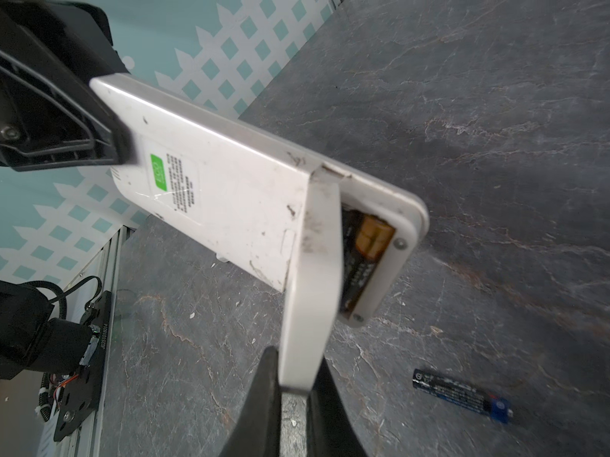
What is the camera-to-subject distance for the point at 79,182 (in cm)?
52.6

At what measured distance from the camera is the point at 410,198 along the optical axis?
0.251 ft

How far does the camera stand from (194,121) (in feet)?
0.29

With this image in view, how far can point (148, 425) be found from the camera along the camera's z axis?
25.4 cm

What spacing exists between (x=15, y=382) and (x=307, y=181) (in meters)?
0.75

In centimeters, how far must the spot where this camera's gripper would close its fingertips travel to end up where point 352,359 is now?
10.2

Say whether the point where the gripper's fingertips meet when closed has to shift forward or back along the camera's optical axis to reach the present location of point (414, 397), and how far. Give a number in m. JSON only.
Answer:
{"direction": "forward", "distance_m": 0.060}

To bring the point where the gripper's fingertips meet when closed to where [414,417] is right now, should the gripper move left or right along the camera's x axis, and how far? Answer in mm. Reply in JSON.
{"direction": "right", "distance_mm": 66}

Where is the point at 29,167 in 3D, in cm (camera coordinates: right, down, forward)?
(-13.9, -2.9, 12.2)

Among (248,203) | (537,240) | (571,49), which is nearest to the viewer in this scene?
(248,203)

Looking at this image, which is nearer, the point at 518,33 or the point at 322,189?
the point at 322,189

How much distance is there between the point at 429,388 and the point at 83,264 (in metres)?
0.76

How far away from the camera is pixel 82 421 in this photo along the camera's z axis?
1.038ft

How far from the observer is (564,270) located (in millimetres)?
147

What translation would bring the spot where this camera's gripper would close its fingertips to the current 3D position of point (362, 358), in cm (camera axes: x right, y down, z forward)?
(4.4, 3.6, 8.4)

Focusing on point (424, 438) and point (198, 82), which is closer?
point (424, 438)

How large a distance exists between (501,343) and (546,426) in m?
0.03

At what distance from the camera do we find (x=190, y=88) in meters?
0.55

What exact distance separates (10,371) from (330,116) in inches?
19.27

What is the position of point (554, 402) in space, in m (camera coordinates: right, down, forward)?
(0.115, 0.076, 0.128)

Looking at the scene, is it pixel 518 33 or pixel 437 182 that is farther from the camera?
pixel 518 33

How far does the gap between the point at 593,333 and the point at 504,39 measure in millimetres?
252

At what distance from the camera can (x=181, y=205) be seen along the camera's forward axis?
0.11 metres

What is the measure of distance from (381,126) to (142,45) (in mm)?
499

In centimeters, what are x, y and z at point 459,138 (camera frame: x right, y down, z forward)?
(13.2, -7.3, 22.2)

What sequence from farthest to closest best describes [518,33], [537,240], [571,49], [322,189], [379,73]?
[379,73] → [518,33] → [571,49] → [537,240] → [322,189]

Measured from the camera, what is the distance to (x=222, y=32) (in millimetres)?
526
